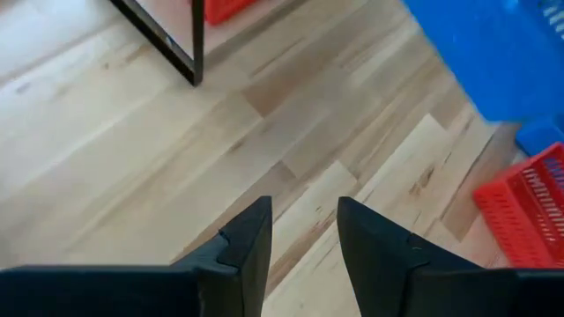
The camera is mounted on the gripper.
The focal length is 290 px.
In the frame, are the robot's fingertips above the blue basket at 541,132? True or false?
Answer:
False.
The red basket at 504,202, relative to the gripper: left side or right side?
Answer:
Right for the red basket at 504,202.
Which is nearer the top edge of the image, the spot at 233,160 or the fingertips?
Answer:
The spot at 233,160 is closer to the top edge than the fingertips.
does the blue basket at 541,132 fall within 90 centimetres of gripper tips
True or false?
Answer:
true
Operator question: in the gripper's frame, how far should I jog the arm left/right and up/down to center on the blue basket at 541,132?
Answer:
It's 12.6 inches right and 1.3 inches down.
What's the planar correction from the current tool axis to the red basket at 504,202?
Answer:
Move the gripper 9.3 inches right and 3.8 inches down.
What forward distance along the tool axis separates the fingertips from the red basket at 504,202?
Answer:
Close to 7.4 inches.
